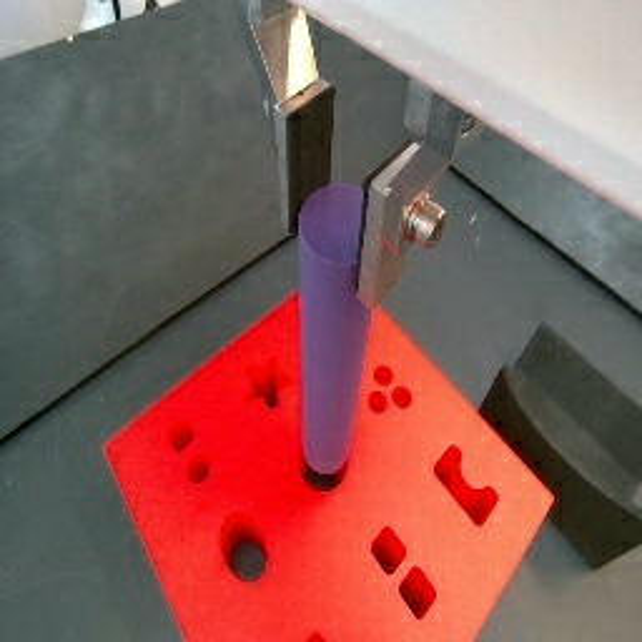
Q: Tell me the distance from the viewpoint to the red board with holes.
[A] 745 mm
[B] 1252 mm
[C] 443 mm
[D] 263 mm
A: D
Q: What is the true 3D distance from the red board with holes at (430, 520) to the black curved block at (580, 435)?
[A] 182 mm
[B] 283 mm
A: A
